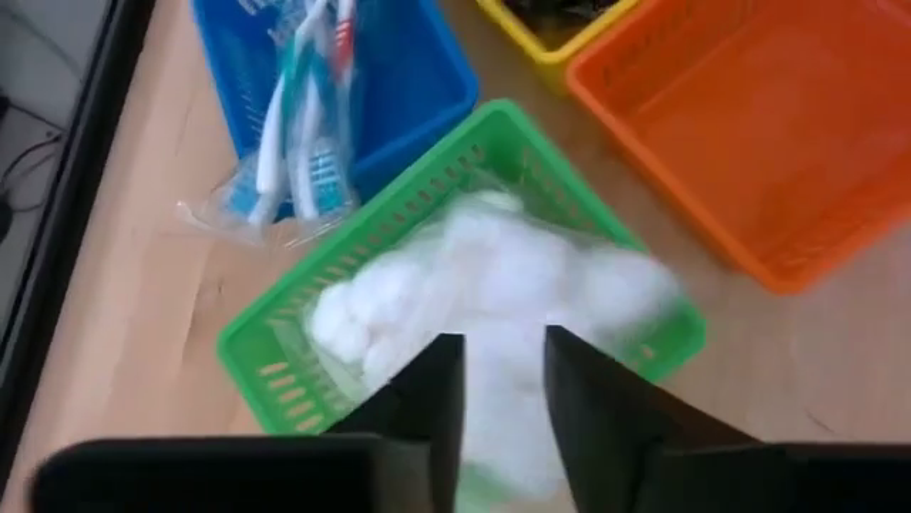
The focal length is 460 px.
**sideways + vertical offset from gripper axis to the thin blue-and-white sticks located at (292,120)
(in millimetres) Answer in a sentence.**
The alignment correction needed for the thin blue-and-white sticks located at (292,120) in gripper coordinates is 82 millimetres to the left and 45 millimetres up.

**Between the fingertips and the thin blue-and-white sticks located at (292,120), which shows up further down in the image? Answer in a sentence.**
In the image, the fingertips appear further down.

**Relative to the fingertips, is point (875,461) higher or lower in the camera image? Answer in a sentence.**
In the camera image, point (875,461) appears lower than the fingertips.

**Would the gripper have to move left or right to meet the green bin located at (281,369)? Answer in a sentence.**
In the photo, the green bin located at (281,369) is found to the left of the gripper.

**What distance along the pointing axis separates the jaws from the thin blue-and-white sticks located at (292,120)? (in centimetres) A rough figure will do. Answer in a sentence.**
To be level with the thin blue-and-white sticks located at (292,120), the gripper must still advance 11 centimetres.

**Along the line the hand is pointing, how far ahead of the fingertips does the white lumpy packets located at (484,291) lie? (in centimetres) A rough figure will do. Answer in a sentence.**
The approach depth from the fingertips to the white lumpy packets located at (484,291) is about 5 centimetres.

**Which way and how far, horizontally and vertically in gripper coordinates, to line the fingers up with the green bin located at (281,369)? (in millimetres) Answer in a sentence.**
The sideways and vertical offset from the gripper's axis to the green bin located at (281,369) is 87 millimetres to the left and 56 millimetres down.

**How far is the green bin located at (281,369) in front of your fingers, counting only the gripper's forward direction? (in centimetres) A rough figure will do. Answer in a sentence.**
The remaining forward travel before the fingers are even with the green bin located at (281,369) is 7 centimetres.

